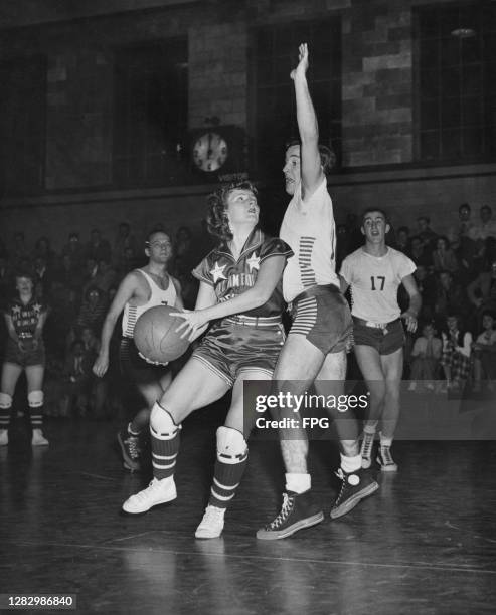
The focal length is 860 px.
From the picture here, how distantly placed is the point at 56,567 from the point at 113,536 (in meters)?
0.65

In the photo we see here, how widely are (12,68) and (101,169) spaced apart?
3.44 metres

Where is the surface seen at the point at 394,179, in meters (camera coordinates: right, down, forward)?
(2.63, -2.30, 15.40)

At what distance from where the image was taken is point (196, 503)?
5.01 m

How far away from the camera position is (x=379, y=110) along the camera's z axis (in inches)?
620

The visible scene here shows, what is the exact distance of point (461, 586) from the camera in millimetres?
3146

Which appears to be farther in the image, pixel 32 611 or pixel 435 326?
pixel 435 326

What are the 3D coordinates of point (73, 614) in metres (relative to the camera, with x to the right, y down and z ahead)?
(-0.57, 1.01, 2.84)

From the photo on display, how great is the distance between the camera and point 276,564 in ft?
11.5

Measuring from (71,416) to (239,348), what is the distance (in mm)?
8703

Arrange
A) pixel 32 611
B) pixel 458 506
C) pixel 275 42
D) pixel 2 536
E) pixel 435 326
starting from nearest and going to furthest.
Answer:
pixel 32 611 → pixel 2 536 → pixel 458 506 → pixel 435 326 → pixel 275 42

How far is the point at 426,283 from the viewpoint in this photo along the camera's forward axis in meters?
11.8

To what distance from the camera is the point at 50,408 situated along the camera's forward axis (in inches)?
503

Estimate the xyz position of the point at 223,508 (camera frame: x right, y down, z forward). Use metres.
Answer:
(-0.12, 0.97, 4.14)

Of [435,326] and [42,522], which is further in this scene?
[435,326]

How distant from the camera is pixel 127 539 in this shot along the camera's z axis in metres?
4.04

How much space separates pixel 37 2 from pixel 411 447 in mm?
15286

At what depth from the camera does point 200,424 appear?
11.3 metres

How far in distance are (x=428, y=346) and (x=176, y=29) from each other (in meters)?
9.75

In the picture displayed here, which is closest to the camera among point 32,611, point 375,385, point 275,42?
point 32,611

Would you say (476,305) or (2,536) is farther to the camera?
(476,305)

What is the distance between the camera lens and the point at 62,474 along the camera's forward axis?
250 inches

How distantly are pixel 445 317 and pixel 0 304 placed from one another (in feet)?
24.4
